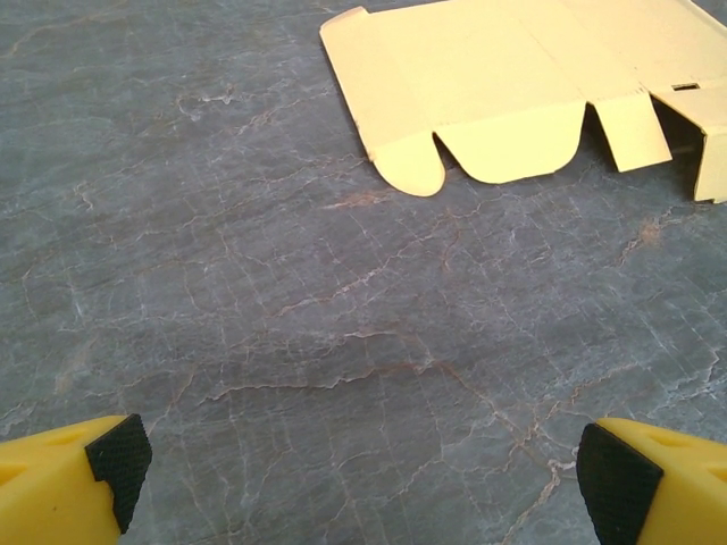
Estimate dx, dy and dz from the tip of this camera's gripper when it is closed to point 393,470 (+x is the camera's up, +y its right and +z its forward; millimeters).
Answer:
(-45, 13, 85)

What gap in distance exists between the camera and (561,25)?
32.4 cm

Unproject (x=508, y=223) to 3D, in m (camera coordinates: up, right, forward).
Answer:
(0.029, 0.085, 0.252)

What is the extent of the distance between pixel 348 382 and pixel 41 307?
0.149 metres

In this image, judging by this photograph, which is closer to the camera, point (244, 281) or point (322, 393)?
point (322, 393)

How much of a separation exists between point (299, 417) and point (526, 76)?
25.5 centimetres

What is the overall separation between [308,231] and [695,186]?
23.0 centimetres

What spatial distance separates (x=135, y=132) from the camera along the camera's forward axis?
276 mm

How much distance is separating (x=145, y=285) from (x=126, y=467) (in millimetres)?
146

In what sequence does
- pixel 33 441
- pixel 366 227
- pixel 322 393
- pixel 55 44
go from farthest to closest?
pixel 55 44 > pixel 366 227 > pixel 322 393 > pixel 33 441

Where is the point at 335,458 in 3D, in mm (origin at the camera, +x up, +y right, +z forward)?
(-75, -9, 180)

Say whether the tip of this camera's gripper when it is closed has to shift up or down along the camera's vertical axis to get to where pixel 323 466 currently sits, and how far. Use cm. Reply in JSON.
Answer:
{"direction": "down", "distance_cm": 4.2}

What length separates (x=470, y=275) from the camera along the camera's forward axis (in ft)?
0.759

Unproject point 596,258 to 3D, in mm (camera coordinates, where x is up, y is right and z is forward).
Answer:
(8, 130, 242)

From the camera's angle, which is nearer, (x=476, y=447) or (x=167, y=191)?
(x=476, y=447)

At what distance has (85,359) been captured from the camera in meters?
0.196

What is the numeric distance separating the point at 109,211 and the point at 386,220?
0.151m

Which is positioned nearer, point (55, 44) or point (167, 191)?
point (167, 191)

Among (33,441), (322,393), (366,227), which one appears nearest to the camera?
(33,441)

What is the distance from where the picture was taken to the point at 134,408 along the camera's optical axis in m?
0.186

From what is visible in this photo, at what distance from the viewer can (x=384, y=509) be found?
171 mm

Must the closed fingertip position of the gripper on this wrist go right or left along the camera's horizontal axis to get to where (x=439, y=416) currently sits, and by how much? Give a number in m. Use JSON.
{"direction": "right", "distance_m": 0.034}

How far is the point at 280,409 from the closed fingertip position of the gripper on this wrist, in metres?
0.104

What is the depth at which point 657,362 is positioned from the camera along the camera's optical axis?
8.28 inches

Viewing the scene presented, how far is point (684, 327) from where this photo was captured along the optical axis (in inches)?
8.71

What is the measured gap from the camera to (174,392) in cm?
19.1

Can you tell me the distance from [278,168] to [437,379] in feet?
0.500
